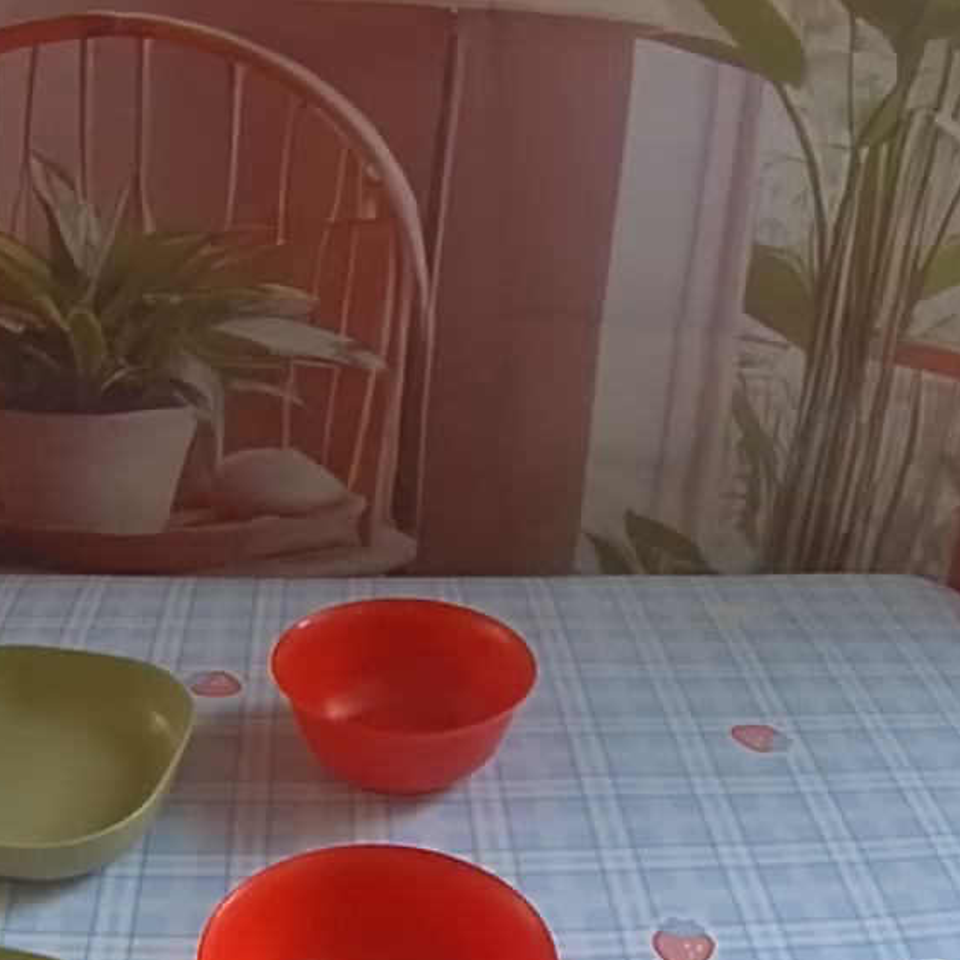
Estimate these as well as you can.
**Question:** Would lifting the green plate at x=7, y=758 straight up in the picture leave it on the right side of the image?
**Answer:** no

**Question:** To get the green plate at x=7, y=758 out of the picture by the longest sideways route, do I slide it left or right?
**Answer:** right

